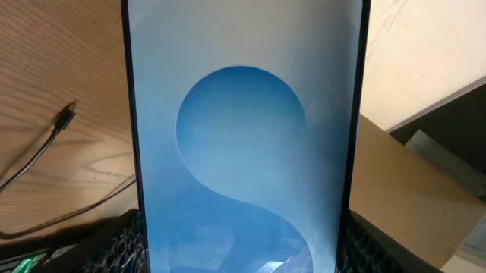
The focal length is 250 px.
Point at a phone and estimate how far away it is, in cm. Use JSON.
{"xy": [245, 67], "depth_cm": 8.0}
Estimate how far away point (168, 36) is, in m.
0.077
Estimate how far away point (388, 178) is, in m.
0.890
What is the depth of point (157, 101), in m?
0.081
